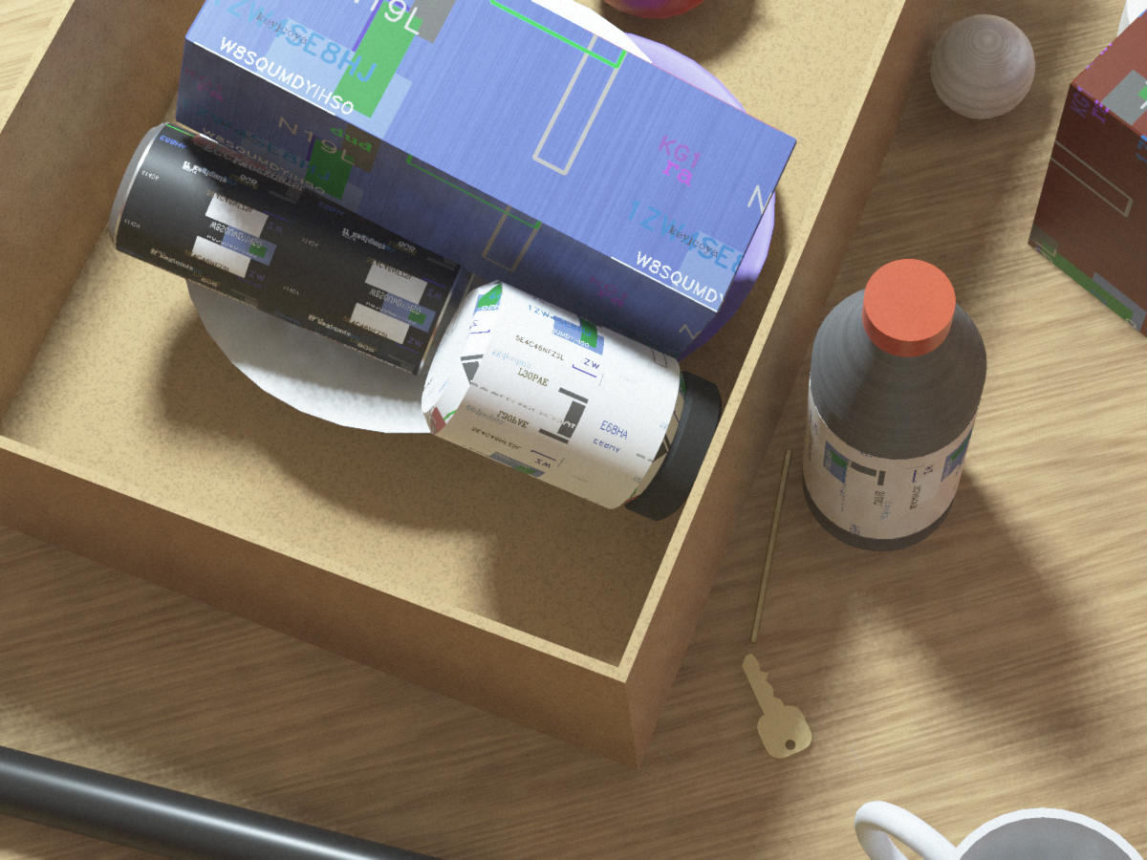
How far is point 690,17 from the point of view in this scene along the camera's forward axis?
1.00 metres

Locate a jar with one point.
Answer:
[570,402]

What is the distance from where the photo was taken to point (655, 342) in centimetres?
85.6

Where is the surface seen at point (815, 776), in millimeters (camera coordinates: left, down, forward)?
(-91, 131, 870)

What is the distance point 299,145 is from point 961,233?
28.6cm

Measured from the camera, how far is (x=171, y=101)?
1.00 meters

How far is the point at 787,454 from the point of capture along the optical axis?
91.7 centimetres

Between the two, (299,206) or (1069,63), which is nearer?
(299,206)

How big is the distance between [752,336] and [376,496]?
166mm

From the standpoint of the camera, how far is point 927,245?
95.1 cm

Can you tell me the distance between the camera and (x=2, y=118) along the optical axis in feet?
2.83

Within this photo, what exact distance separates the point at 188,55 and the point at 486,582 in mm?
237

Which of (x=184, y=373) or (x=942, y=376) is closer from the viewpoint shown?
(x=942, y=376)

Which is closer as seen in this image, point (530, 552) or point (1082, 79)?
point (1082, 79)

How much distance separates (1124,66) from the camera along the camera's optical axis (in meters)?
0.83

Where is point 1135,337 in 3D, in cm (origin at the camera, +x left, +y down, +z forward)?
(-22.7, -3.7, 92.9)

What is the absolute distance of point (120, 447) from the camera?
935 mm

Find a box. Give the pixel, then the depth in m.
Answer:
(497, 146), 0.806 m

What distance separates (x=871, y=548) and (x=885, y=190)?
159mm
